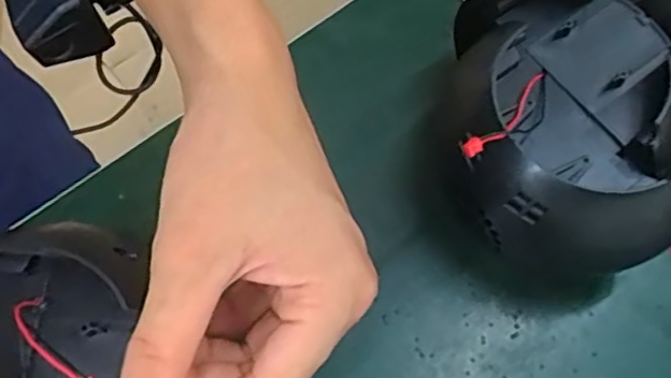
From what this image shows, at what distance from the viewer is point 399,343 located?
345 mm

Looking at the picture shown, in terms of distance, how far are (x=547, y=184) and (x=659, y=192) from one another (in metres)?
0.045

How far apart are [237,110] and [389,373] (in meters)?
0.178

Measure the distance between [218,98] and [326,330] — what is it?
0.082 m

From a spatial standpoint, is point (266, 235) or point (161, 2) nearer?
point (266, 235)

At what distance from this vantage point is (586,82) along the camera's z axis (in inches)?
12.19

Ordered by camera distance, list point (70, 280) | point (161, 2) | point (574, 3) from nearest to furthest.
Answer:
point (161, 2) → point (70, 280) → point (574, 3)

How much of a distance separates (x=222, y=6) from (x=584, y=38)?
0.187m

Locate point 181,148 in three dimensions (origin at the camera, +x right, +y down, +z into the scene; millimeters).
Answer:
(-51, -13, 223)

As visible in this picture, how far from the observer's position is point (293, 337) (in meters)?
0.211

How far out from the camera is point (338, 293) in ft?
0.690

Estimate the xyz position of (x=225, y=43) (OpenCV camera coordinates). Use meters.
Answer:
(-0.037, -0.049, 0.224)

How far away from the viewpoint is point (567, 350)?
33.8 centimetres

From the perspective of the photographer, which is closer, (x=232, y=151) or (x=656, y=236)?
(x=232, y=151)

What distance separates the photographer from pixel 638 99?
0.974 ft

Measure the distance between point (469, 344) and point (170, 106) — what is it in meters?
0.994

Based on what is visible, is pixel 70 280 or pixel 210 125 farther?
pixel 70 280

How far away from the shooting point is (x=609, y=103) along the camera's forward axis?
303mm

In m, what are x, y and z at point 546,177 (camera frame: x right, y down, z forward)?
(0.090, -0.005, 0.282)

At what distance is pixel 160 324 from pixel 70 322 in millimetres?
92

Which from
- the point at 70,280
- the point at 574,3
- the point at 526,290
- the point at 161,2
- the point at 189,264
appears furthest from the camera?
the point at 526,290

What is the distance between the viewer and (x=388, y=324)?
1.146 feet

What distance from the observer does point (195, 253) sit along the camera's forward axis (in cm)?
20.7
